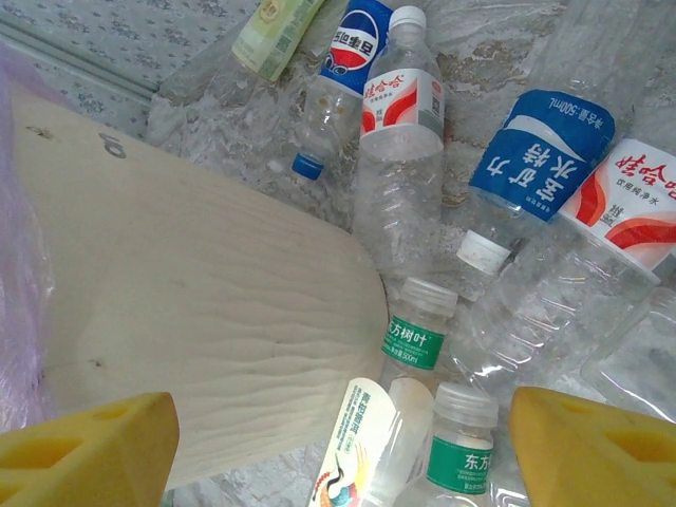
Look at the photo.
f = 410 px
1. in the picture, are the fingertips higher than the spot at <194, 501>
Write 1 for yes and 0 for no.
1
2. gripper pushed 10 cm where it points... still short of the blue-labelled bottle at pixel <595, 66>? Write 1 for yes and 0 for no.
1
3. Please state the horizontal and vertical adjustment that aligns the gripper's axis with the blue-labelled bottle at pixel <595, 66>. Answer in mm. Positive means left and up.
-173, 69
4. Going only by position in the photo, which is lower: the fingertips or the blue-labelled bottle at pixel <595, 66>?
the fingertips
